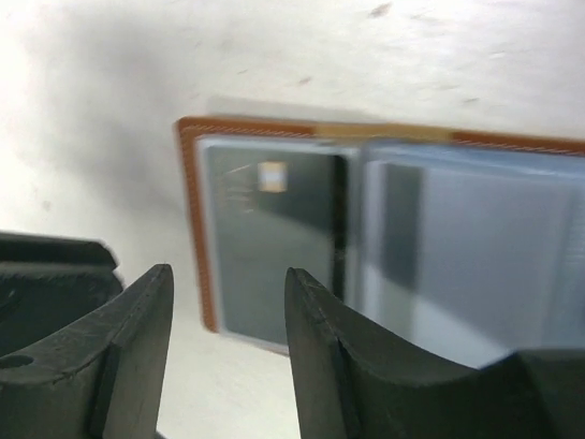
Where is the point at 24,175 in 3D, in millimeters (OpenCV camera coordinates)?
(-176, -29, 286)

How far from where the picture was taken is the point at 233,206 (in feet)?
0.543

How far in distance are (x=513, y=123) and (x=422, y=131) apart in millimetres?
25

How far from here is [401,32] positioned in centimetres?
14.4

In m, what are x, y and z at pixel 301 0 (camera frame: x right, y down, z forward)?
(0.003, -0.072, 0.155)

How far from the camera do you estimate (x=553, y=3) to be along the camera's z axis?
4.88 inches

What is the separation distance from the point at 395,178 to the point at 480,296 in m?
0.047

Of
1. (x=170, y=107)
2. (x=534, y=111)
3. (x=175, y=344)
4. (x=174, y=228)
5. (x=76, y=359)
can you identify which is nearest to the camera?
(x=76, y=359)

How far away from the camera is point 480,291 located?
0.155 meters

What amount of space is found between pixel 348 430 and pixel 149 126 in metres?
0.178

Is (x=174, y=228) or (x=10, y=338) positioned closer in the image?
(x=10, y=338)

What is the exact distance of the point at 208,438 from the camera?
286 mm

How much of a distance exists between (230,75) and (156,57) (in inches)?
1.57

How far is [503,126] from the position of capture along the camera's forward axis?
0.459 feet

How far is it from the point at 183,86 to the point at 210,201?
0.060 m

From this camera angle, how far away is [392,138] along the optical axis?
0.157 meters

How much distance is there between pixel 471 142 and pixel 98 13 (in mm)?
168

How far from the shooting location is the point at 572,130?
13.2 cm

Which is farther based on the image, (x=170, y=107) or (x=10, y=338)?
(x=170, y=107)

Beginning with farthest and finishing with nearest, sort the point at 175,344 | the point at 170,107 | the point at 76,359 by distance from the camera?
the point at 175,344
the point at 170,107
the point at 76,359

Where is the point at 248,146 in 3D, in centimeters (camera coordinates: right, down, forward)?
(-1.5, -2.4, 15.6)

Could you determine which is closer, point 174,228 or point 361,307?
point 361,307

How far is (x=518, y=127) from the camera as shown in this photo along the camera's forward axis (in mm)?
138
